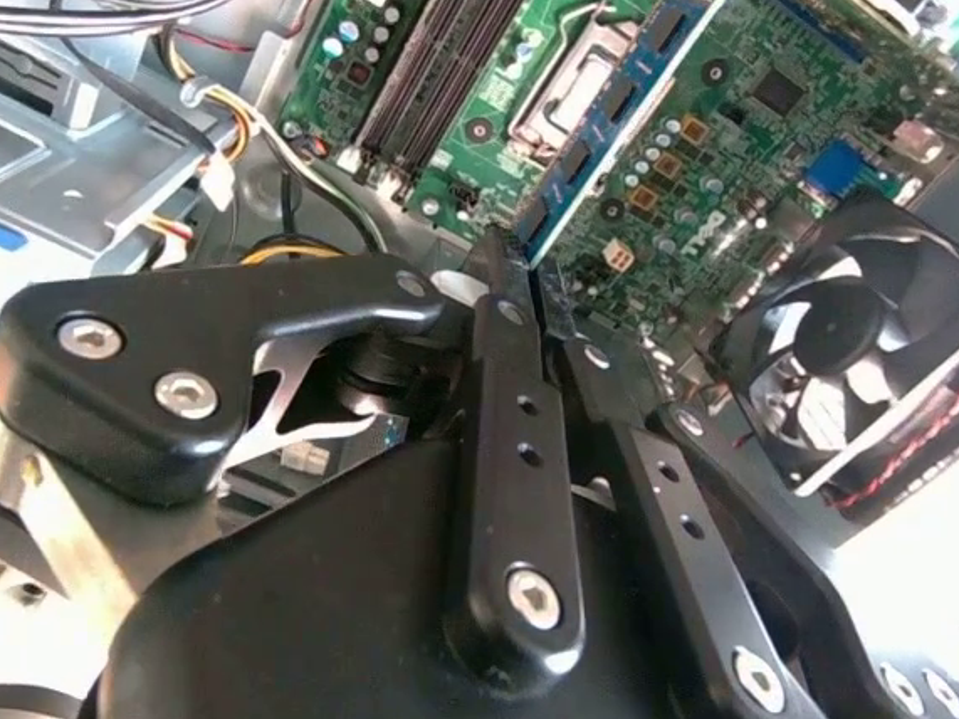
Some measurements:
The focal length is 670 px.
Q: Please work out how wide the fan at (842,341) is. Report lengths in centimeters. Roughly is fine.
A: I'd put it at 9 centimeters.
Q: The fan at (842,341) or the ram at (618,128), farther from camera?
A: It would be the fan.
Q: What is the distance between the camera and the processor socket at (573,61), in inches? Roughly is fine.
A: 11 inches, roughly.
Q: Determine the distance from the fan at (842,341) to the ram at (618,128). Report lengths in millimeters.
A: approx 139 millimeters
